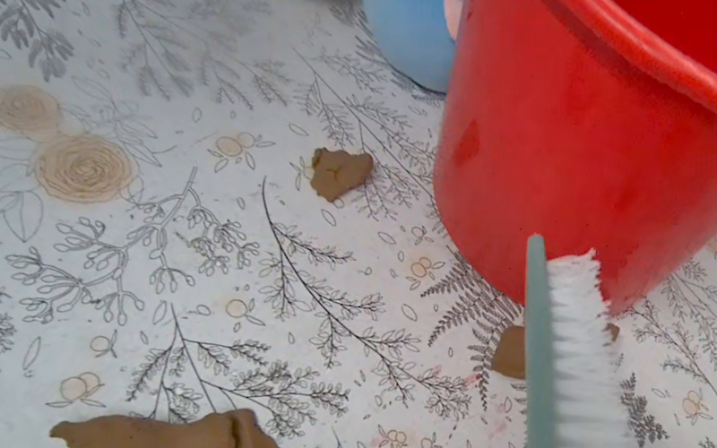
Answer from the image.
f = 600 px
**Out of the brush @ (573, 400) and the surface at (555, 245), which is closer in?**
the brush @ (573, 400)

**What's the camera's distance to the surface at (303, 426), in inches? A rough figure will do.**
11 inches

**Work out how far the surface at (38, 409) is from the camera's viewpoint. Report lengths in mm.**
278 millimetres

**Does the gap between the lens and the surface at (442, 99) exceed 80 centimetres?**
no

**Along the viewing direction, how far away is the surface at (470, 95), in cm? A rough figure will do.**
29 centimetres

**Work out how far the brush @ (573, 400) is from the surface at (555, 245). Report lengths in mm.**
193 millimetres

